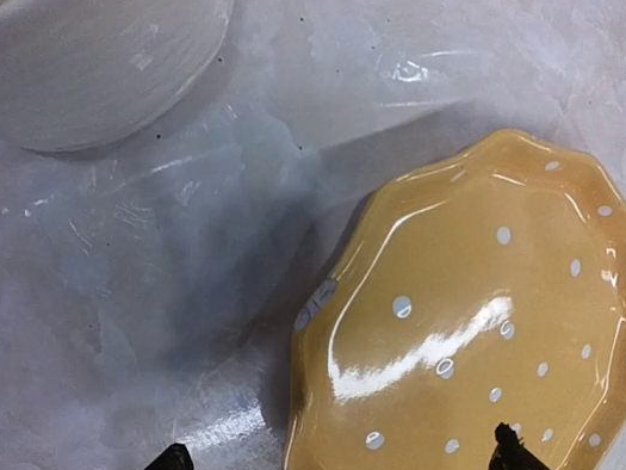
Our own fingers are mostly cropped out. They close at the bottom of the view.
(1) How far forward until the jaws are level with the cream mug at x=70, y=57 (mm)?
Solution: 64 mm
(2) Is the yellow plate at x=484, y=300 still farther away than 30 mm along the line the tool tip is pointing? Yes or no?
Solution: Yes
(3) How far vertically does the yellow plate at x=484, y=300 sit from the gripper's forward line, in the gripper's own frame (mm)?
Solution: Up 3 mm
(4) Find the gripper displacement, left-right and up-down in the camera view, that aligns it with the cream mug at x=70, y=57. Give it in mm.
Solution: Left 88 mm, up 98 mm
